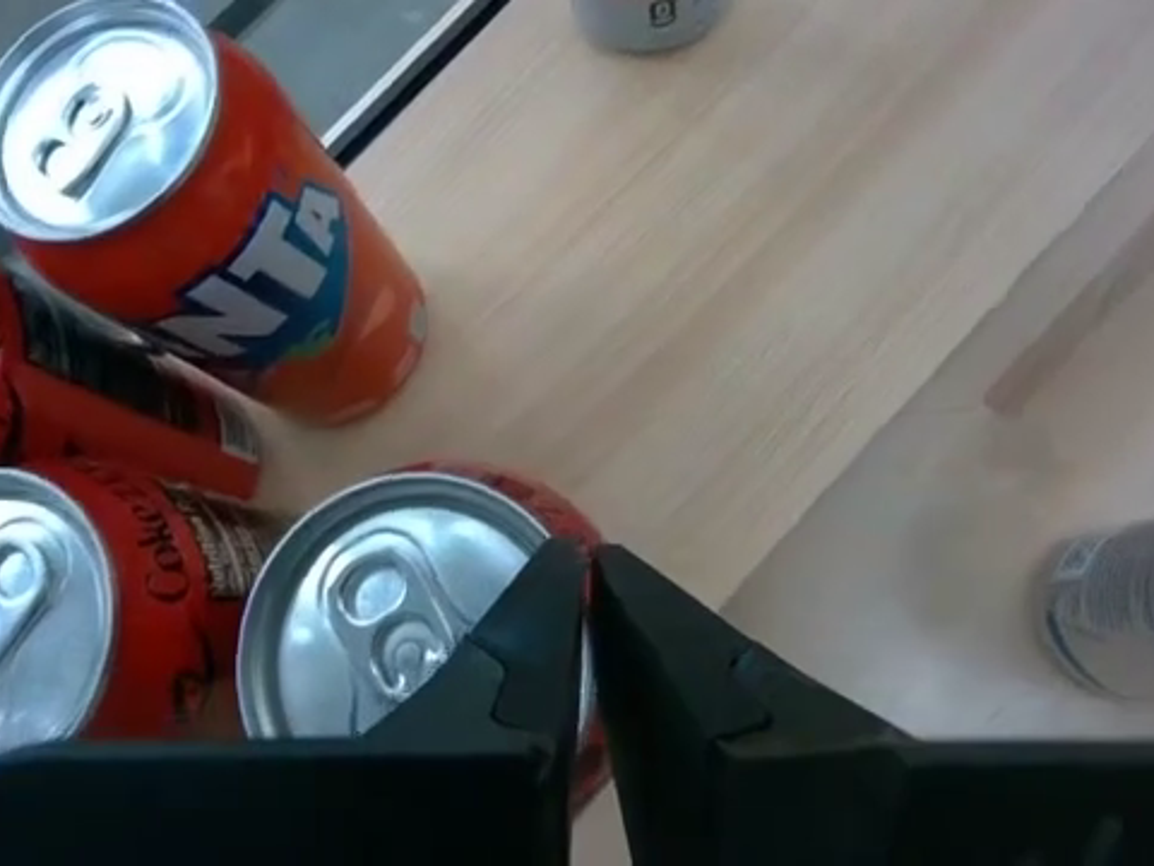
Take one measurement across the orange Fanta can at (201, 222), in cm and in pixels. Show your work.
Actual span ≈ 5.7 cm
Edge pixels: (132, 326), (285, 96)
Apparent span = √((285 - 132)² + (326 - 96)²) = 276 px
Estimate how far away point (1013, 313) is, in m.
0.27
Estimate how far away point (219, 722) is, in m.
0.14
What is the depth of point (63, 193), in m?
0.14
